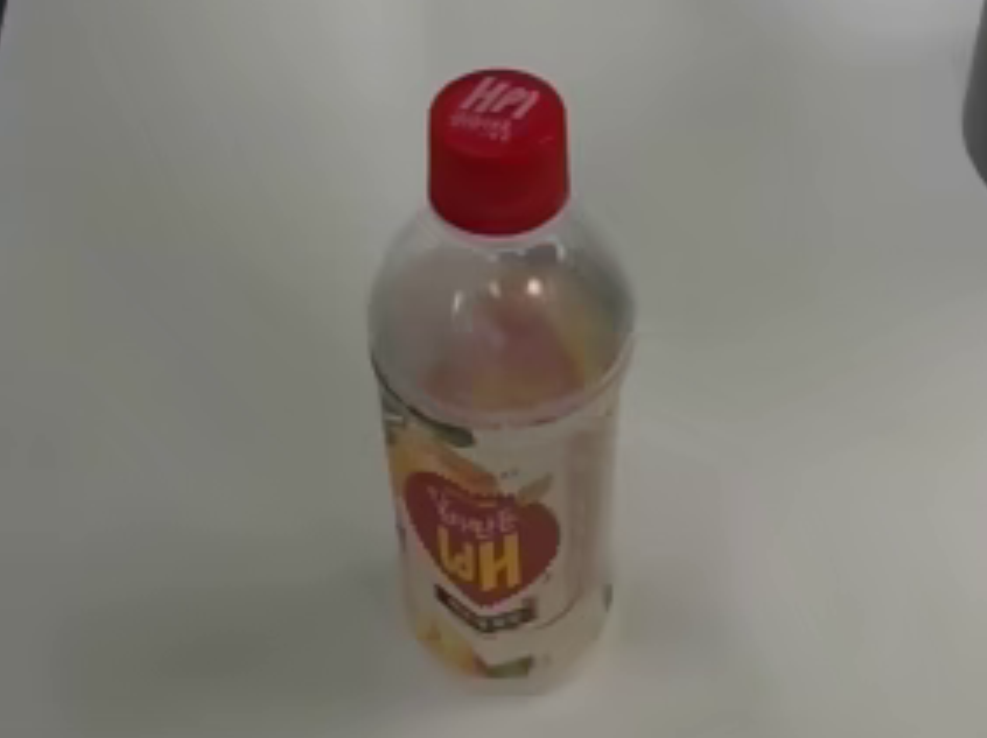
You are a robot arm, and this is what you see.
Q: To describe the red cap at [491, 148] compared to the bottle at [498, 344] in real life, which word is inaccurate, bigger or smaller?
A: bigger
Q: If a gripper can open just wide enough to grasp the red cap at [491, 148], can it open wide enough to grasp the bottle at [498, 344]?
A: no
